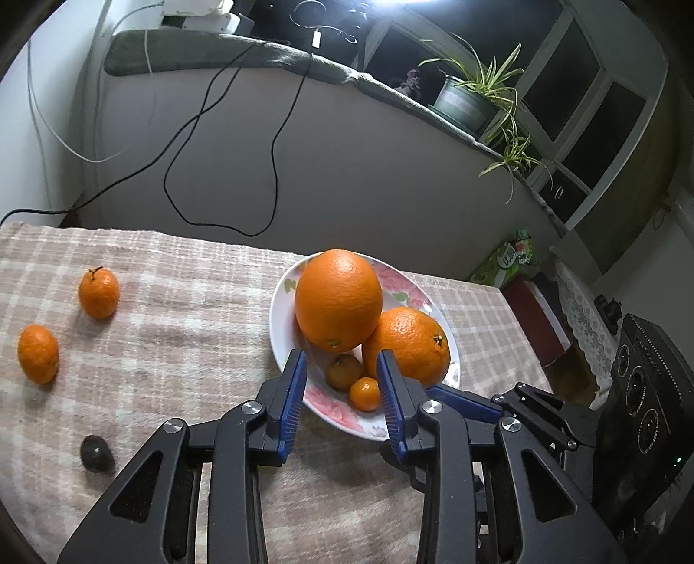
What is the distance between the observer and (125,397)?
0.399 ft

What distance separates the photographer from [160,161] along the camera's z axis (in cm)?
35.9

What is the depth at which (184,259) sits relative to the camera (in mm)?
213

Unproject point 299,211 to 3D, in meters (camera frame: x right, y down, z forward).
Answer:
(-0.092, -0.164, 0.545)

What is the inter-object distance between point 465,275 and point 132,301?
981mm

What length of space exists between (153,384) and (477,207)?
0.777m

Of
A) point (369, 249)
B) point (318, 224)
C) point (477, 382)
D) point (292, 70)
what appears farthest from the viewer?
point (369, 249)

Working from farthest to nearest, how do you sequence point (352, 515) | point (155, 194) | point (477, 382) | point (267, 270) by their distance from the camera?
1. point (155, 194)
2. point (477, 382)
3. point (267, 270)
4. point (352, 515)

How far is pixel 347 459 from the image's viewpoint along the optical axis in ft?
0.542

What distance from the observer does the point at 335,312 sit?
0.553 ft

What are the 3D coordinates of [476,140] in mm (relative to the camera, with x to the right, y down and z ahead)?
(318, -349, 504)

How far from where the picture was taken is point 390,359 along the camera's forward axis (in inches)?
4.32

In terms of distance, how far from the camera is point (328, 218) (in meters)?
0.579

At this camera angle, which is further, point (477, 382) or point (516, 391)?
point (477, 382)

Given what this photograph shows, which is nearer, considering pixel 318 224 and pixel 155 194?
pixel 155 194

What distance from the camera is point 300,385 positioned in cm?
10.1

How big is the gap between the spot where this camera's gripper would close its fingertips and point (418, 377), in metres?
0.077

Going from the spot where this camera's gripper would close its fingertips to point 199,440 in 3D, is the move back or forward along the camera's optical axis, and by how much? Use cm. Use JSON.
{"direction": "back", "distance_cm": 6.8}

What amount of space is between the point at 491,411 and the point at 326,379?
117 mm

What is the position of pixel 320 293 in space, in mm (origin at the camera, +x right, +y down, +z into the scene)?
(-14, 3, 171)

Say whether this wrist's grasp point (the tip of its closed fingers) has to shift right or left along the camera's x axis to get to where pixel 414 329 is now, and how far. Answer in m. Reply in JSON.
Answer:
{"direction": "right", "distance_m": 0.053}

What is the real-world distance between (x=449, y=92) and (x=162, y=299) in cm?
67.9

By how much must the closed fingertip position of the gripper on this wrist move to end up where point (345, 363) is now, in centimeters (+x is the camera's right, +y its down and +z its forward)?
(0.3, 1.8, 5.5)

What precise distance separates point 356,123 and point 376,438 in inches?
18.70

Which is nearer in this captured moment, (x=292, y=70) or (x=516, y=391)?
(x=516, y=391)

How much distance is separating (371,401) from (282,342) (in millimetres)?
74

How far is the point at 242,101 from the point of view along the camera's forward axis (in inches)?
13.08
